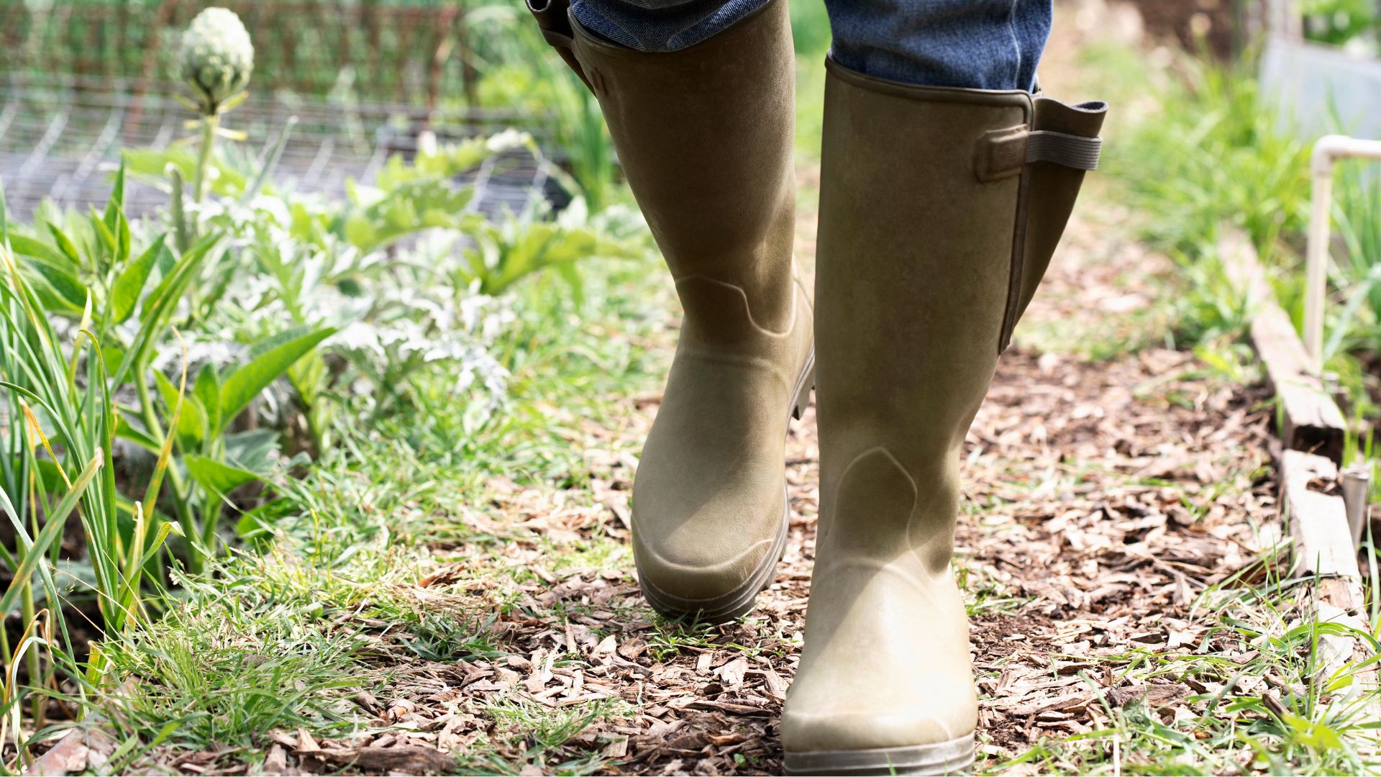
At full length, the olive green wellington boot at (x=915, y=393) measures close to 378 millimeters.
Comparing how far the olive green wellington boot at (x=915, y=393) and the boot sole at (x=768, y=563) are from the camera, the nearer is the olive green wellington boot.
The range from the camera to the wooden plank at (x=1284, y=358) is 1512 millimeters.
